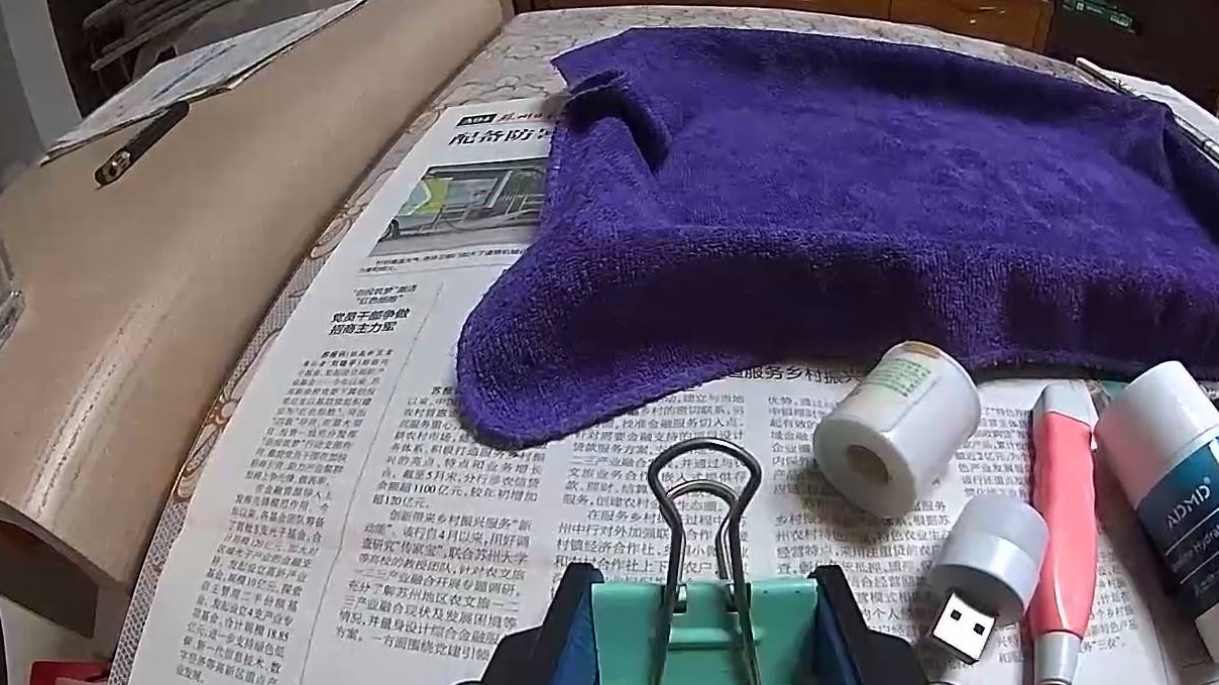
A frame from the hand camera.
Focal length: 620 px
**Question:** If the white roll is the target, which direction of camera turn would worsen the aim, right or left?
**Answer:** left

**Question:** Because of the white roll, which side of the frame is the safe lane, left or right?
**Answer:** left

